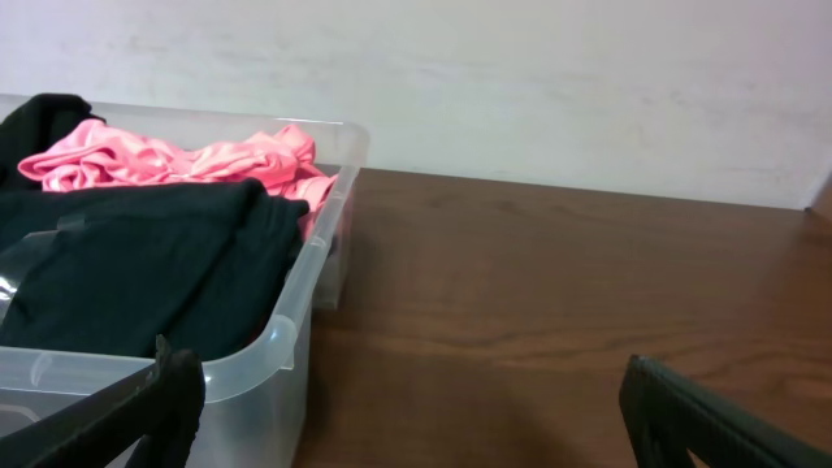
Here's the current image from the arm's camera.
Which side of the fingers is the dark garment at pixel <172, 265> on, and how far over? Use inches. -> 4.5 to the left
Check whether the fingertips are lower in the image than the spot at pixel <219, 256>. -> Yes
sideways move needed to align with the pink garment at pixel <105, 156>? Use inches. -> 7.6 to the left
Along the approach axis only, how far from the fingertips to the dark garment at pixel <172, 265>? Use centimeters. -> 10.0
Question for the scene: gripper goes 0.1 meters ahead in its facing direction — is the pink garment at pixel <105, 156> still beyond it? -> Yes
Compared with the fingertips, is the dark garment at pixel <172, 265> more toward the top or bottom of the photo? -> Top
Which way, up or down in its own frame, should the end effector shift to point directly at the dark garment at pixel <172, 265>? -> down
